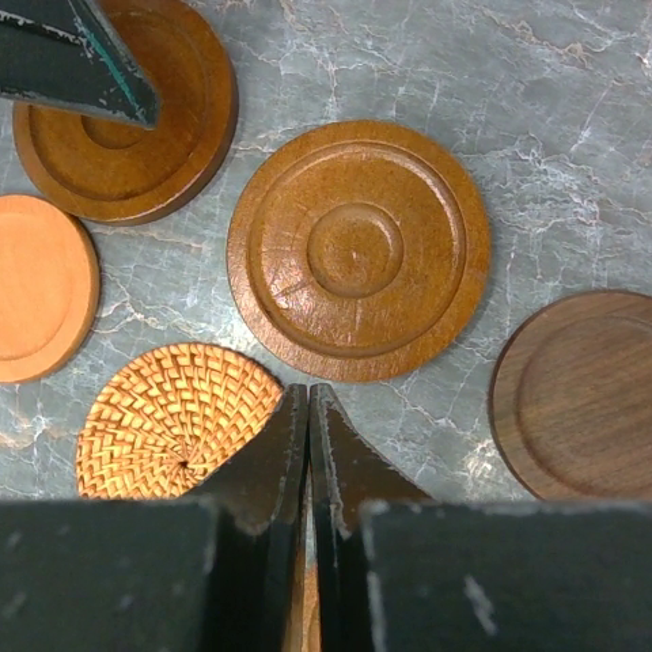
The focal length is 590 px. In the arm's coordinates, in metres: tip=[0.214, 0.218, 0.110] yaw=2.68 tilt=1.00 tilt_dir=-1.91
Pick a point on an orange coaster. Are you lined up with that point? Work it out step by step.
Orange coaster: pixel (15, 264)
Spot straight below the gripper: (358, 392)
Error right in the picture ≈ -0.162 m
Error up in the picture ≈ 0.061 m
Picture right, in the arm's axes = (cos(yaw), sin(yaw)) = (cos(2.68), sin(2.68)) = (-0.895, 0.445)
Picture up, in the arm's axes = (-sin(yaw), cos(yaw)) = (-0.445, -0.895)
Move = error right * picture right + error up * picture up = -0.162 * (-0.895, 0.445) + 0.061 * (-0.445, -0.895) = (0.118, -0.127) m
New position = tip + move = (0.214, 0.218) + (0.118, -0.127) = (0.332, 0.091) m
Distance to move = sqrt(0.118^2 + (-0.127)^2) = 0.173 m
Lined up (within 0.02 m)? 0.173 >= 0.02, so no
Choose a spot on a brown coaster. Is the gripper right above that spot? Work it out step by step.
Brown coaster: pixel (359, 230)
Spot straight below the gripper: (358, 392)
Error right in the picture ≈ 0.002 m
Error up in the picture ≈ 0.068 m
Picture right, in the arm's axes = (cos(yaw), sin(yaw)) = (cos(2.68), sin(2.68)) = (-0.895, 0.445)
Picture up, in the arm's axes = (-sin(yaw), cos(yaw)) = (-0.445, -0.895)
Move = error right * picture right + error up * picture up = 0.002 * (-0.895, 0.445) + 0.068 * (-0.445, -0.895) = (-0.032, -0.060) m
New position = tip + move = (0.214, 0.218) + (-0.032, -0.060) = (0.182, 0.158) m
Distance to move = sqrt((-0.032)^2 + (-0.060)^2) = 0.068 m
Lined up (within 0.02 m)? 0.068 >= 0.02, so no
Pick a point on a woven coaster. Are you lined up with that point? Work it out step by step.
Woven coaster: pixel (188, 401)
Spot straight below the gripper: (358, 392)
Error right in the picture ≈ -0.075 m
Error up in the picture ≈ -0.004 m
Picture right, in the arm's axes = (cos(yaw), sin(yaw)) = (cos(2.68), sin(2.68)) = (-0.895, 0.445)
Picture up, in the arm's axes = (-sin(yaw), cos(yaw)) = (-0.445, -0.895)
Move = error right * picture right + error up * picture up = -0.075 * (-0.895, 0.445) + (-0.004) * (-0.445, -0.895) = (0.069, -0.030) m
New position = tip + move = (0.214, 0.218) + (0.069, -0.030) = (0.283, 0.188) m
Distance to move = sqrt(0.069^2 + (-0.030)^2) = 0.075 m
Lined up (within 0.02 m)? 0.075 >= 0.02, so no
